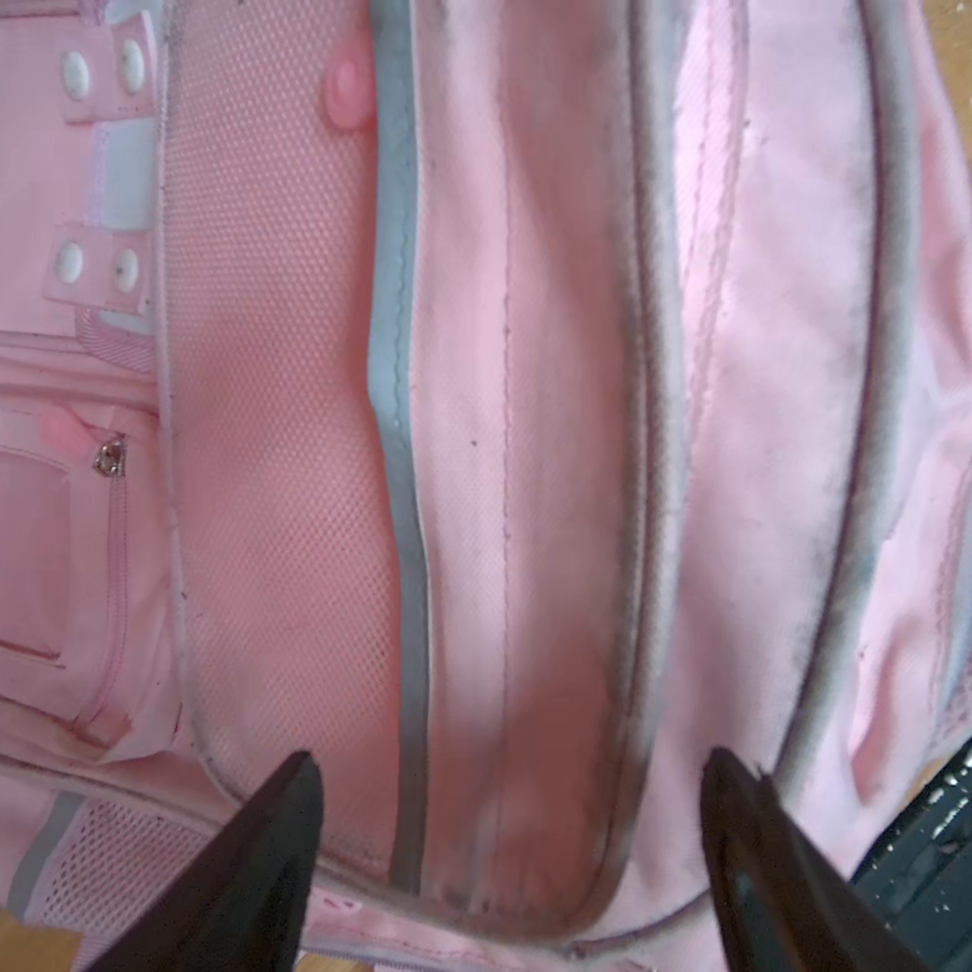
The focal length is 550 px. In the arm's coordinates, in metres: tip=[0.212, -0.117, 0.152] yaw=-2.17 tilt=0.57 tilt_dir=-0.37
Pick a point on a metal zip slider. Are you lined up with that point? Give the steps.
Metal zip slider: pixel (108, 463)
Going straight down, the gripper lands at: (514, 743)
Error right in the image ≈ -0.154 m
Error up in the image ≈ 0.062 m
Image right, in the arm's axes = (cos(yaw), sin(yaw)) = (cos(-2.17), sin(-2.17)) = (-0.564, -0.826)
Image up, in the arm's axes = (-sin(yaw), cos(yaw)) = (0.826, -0.564)
Move = error right × image right + error up × image up = -0.154 × (-0.564, -0.826) + 0.062 × (0.826, -0.564) = (0.138, 0.092) m
Goal = tip + move = (0.212, -0.117) + (0.138, 0.092) = (0.350, -0.025) m
Length of the move = √(0.138² + 0.092²) = 0.166 m
Lined up (within 0.02 m)? 0.166 ≥ 0.02, so no
